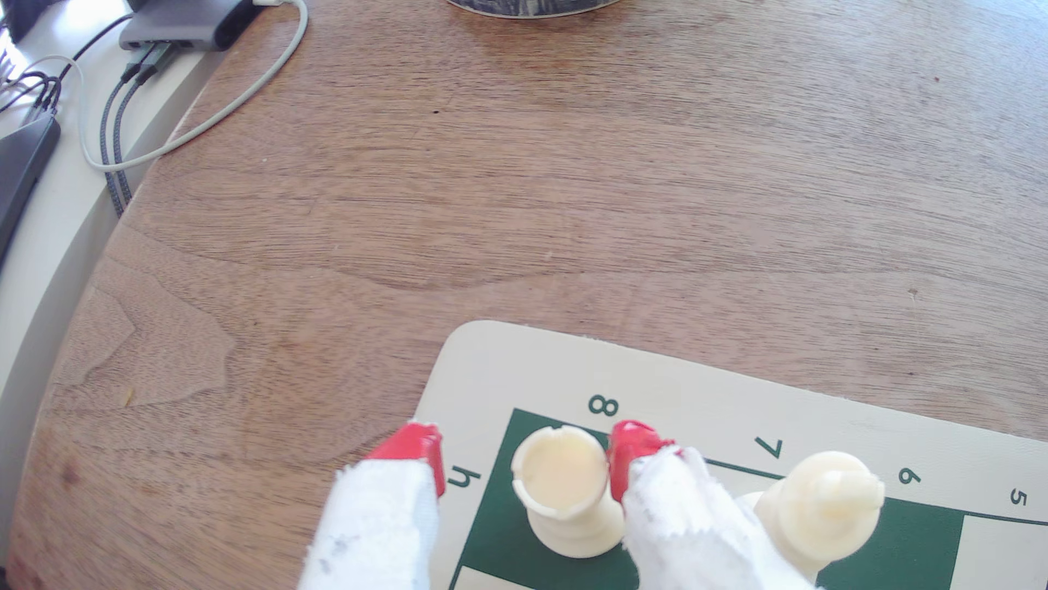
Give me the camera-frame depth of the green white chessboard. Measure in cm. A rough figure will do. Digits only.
12
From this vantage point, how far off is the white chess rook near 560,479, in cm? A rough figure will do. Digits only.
11
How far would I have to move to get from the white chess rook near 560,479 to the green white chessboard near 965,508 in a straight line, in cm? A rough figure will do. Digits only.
10
